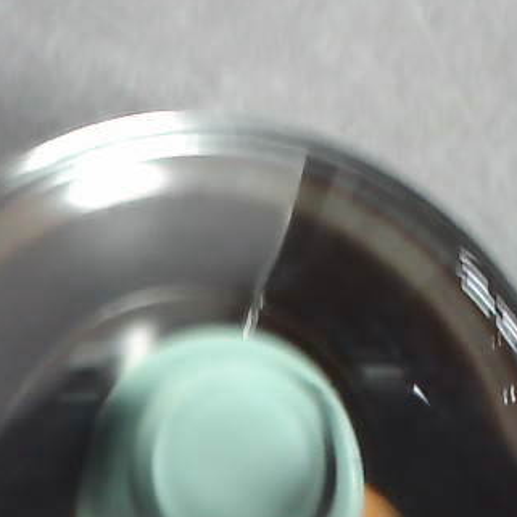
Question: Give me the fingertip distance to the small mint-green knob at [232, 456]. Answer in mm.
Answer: 17mm.

